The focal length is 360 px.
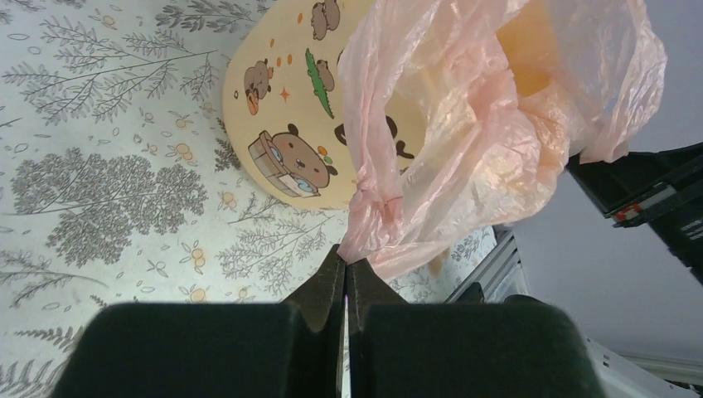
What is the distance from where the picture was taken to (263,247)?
1.192 feet

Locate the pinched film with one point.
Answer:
[374, 224]

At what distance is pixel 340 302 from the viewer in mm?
85

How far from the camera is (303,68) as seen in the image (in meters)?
0.236

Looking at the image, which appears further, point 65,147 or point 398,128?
point 65,147

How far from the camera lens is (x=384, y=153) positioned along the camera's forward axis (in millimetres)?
139

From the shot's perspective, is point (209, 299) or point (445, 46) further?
point (209, 299)

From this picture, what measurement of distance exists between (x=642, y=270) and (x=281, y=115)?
2.446ft

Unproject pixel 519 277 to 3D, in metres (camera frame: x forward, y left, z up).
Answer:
(0.792, -0.371, -0.166)

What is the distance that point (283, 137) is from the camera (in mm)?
276

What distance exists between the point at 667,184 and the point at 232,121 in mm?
392

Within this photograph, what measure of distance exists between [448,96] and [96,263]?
273 millimetres

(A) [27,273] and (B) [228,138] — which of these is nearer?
(A) [27,273]

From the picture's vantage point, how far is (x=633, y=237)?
65.7 centimetres

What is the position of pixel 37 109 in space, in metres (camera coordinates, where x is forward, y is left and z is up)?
(0.253, 0.227, 0.067)

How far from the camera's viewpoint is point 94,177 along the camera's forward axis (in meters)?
0.271

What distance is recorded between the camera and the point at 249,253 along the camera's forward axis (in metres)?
0.352

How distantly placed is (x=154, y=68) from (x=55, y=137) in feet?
0.328
